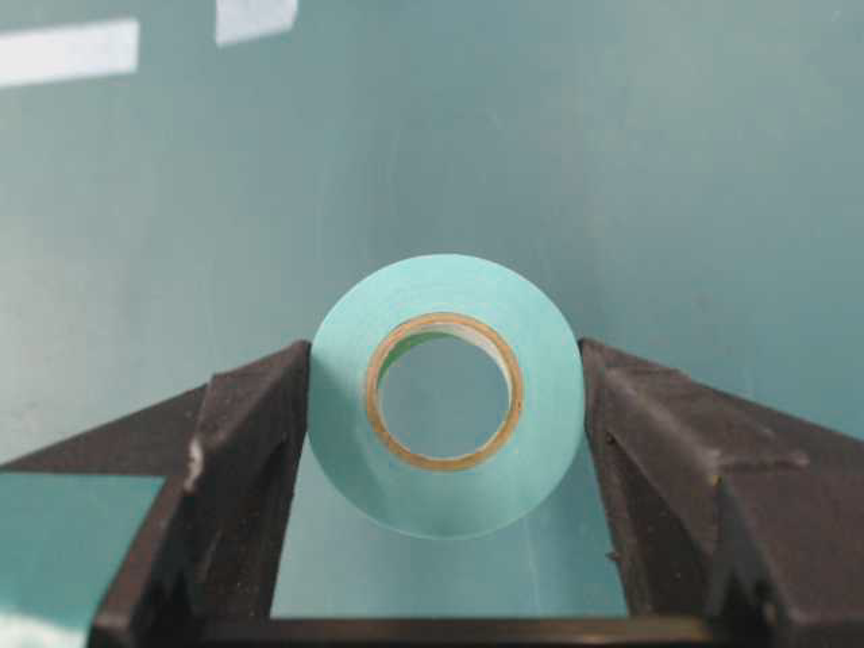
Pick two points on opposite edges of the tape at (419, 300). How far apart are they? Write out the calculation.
True span ≈ 5.2 cm
Opposite edges: (446, 255), (446, 536)
Span in pixels = 536 - 255 = 281 px
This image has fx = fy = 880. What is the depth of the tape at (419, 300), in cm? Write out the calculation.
Depth = focal length · true span / span in pixels = 880 · 5.2 / 281 = 16.3 cm
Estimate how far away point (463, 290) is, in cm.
16.3
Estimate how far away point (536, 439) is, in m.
0.157
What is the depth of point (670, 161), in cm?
24.2
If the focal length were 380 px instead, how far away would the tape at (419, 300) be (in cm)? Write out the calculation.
Depth = focal length · true span / span in pixels = 380 · 5.2 / 281 = 7.0 cm
